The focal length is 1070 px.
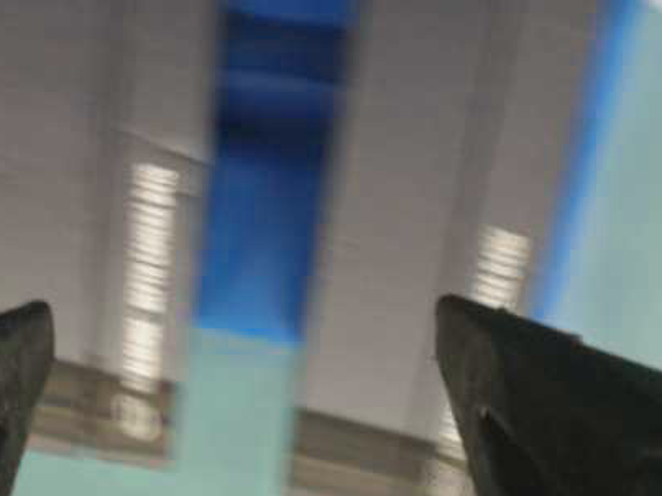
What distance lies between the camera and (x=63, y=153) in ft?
0.800

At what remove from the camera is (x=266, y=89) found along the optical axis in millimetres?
332

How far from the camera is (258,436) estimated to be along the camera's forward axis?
0.398 metres

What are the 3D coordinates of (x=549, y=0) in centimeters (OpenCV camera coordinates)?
(4.6, -5.2, 23.3)

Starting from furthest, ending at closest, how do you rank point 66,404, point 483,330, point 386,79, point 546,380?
point 66,404
point 386,79
point 483,330
point 546,380

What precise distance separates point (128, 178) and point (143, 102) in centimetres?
1.8

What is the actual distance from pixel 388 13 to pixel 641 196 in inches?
4.64

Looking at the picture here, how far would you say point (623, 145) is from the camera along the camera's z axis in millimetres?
328

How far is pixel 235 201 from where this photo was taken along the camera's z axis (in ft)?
1.130

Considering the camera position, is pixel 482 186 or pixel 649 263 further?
pixel 649 263

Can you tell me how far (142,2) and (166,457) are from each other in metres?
0.115

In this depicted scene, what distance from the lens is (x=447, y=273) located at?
0.254 metres

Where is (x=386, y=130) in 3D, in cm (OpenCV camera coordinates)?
(1.2, -2.6, 24.3)

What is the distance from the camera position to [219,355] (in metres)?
0.381

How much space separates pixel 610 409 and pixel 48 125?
0.170 metres

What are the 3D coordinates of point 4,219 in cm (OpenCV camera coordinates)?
(-7.8, -0.7, 25.0)

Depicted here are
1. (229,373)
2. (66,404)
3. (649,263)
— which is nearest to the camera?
(66,404)

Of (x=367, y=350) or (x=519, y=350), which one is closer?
(x=519, y=350)

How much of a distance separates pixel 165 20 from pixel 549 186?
94mm

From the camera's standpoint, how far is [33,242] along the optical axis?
0.826 feet

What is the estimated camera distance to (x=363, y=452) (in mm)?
272

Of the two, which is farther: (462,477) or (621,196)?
(621,196)

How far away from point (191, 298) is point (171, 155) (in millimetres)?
36
